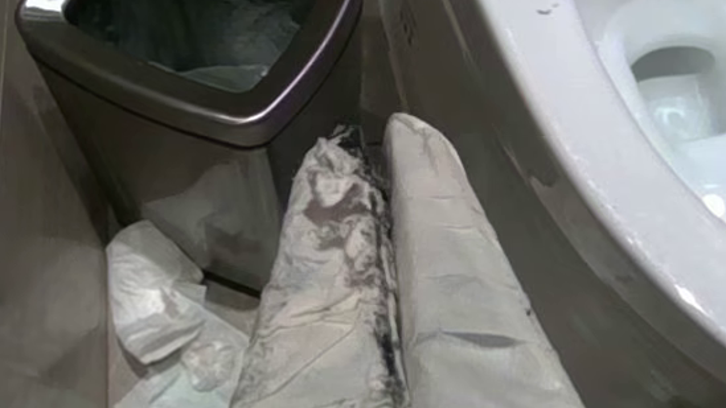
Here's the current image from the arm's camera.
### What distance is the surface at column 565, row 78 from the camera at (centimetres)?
43.1 centimetres

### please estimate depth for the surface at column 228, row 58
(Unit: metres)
0.762 metres

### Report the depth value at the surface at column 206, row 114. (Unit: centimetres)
56.7 centimetres

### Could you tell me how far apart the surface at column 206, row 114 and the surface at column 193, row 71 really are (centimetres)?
20.9 centimetres

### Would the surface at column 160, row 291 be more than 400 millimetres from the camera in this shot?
yes

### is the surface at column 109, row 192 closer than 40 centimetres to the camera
no

